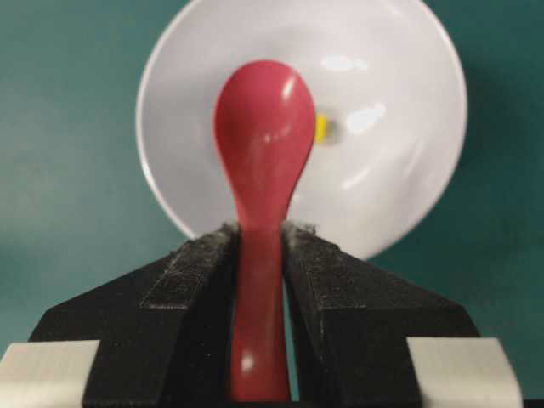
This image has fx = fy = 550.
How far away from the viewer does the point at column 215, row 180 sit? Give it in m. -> The camera is 0.294 m from the point at column 215, row 180.
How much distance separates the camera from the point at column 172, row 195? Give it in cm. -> I'd say 26.6 cm.
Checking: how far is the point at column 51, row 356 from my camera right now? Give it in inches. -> I'd say 3.1 in.
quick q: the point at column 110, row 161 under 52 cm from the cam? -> Yes.
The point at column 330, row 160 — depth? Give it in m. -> Close to 0.304 m.
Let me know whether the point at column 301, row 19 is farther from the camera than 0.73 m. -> No.
